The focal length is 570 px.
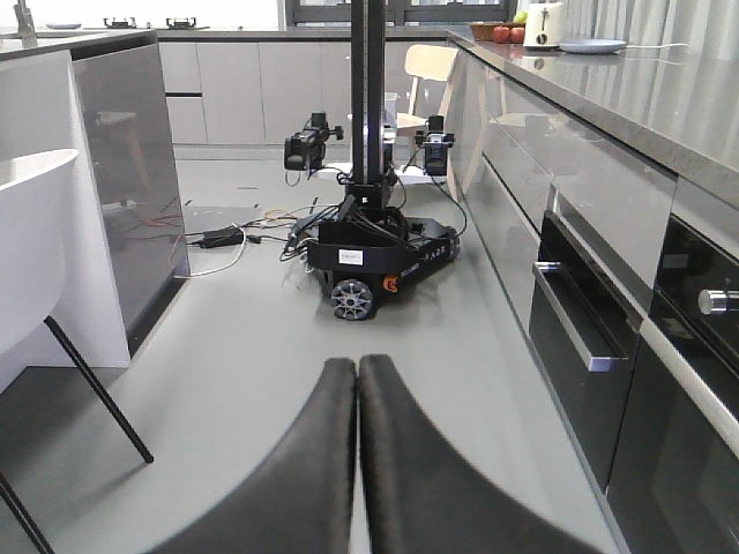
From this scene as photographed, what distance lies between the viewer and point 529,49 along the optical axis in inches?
83.92

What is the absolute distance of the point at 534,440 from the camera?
1.418 m

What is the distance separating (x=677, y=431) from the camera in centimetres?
81.2

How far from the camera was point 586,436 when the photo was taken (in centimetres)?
119.3

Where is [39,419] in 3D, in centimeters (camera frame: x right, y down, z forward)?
(-82.9, 43.6, 150.7)

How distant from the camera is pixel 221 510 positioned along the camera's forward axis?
66mm

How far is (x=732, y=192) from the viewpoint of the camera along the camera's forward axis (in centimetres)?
66.6

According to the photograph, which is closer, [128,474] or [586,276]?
[586,276]

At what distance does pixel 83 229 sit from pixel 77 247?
60 mm

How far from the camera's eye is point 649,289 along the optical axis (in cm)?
87.5

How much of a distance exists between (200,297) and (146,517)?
99.9 cm

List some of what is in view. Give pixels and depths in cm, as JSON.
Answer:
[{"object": "grey floor", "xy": [232, 382], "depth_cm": 163.6}]

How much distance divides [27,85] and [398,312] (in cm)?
128.6

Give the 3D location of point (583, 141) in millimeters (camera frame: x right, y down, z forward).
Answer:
(449, -222, 1134)

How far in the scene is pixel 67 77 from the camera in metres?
1.382

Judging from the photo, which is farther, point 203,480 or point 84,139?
point 84,139

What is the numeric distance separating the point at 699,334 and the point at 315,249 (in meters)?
1.328

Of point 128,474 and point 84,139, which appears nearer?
point 128,474
